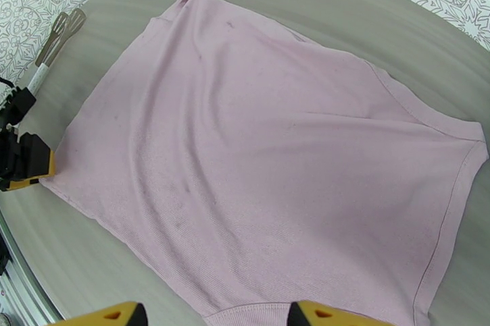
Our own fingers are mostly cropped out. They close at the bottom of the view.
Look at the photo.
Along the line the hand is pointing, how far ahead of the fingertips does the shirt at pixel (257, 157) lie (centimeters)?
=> Something like 21.5 centimeters.
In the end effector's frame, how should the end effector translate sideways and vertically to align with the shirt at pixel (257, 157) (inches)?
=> The in-plane displacement from the gripper axis to the shirt at pixel (257, 157) amounts to 1.4 inches to the right and 1.3 inches down.
